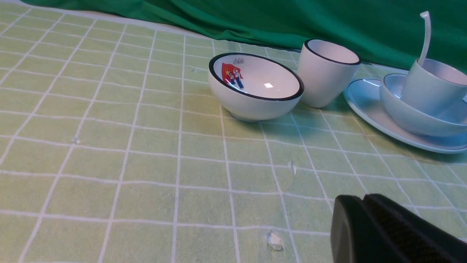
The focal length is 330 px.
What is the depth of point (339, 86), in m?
0.42
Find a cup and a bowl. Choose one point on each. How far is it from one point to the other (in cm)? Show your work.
Cup: pixel (330, 63), depth ≈ 39.6 cm
Bowl: pixel (257, 87), depth ≈ 42.4 cm
Difference across the image ≈ 8.9 cm
Depth difference = 42.4 - 39.6 = 2.8 cm
Straight-line distance = √(difference across the image² + depth difference²) = √(8.9² + 2.8²) = 9.3 cm
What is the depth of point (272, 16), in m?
0.60
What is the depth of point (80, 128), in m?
0.32
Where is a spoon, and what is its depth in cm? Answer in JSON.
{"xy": [425, 15], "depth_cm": 40.3}
